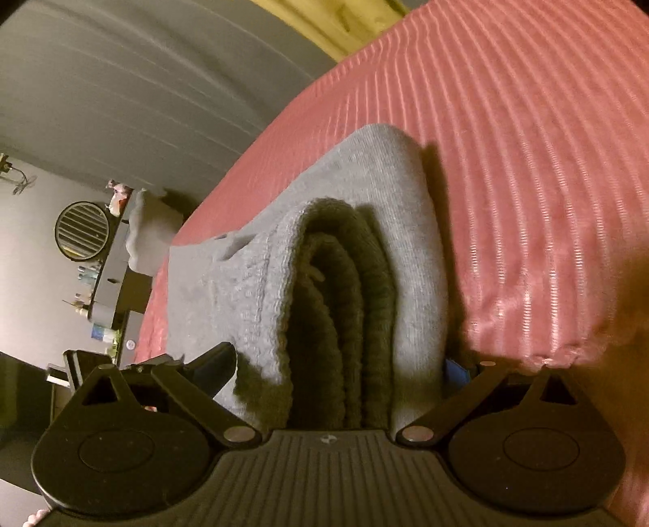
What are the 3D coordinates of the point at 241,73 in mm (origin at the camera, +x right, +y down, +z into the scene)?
(-316, -729, 896)

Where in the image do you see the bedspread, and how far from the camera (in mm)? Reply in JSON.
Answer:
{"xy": [548, 162], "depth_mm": 115}

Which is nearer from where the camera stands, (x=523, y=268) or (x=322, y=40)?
(x=523, y=268)

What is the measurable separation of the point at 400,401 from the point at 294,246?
2.95 inches

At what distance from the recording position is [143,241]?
4.856 ft

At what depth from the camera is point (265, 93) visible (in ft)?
3.25

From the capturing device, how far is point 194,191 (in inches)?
63.07

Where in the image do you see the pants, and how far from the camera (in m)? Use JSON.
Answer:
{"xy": [344, 292], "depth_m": 0.129}

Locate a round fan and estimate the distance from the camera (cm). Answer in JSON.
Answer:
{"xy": [80, 230], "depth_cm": 172.6}

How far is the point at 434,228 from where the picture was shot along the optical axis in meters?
0.14

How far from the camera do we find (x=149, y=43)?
0.69 m

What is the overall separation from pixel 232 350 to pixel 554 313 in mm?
137

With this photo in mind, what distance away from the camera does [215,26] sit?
694 mm

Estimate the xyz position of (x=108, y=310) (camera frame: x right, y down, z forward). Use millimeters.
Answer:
(-1501, 272, 1644)

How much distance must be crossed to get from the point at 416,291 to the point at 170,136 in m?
1.46

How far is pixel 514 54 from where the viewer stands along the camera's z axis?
14.0 cm

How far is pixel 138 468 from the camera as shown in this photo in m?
0.04

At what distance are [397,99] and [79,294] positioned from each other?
260.2 cm

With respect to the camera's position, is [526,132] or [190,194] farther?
[190,194]

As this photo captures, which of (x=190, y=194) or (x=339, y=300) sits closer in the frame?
(x=339, y=300)
